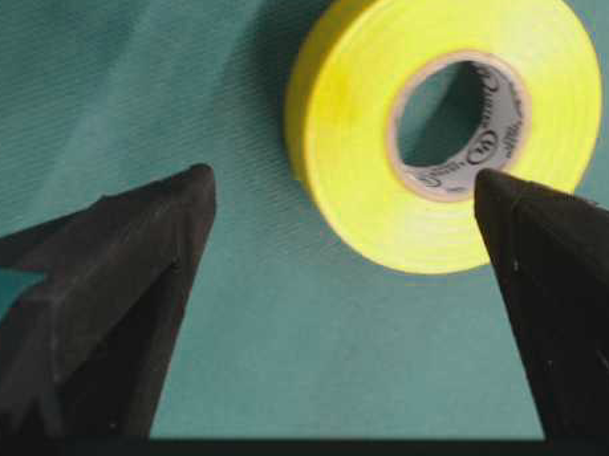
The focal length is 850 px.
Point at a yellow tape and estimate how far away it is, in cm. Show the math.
Location: (425, 13)
Opposite edges: (319, 207), (565, 3)
Apparent span = √((565 - 319)² + (207 - 3)²) = 320 px
Real span ≈ 7.2 cm
Distance = focal length · real span / apparent span = 850 · 7.2 / 320 = 19.1 cm
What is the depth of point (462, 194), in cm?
20.0
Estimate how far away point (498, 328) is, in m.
0.241
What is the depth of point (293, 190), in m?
0.208
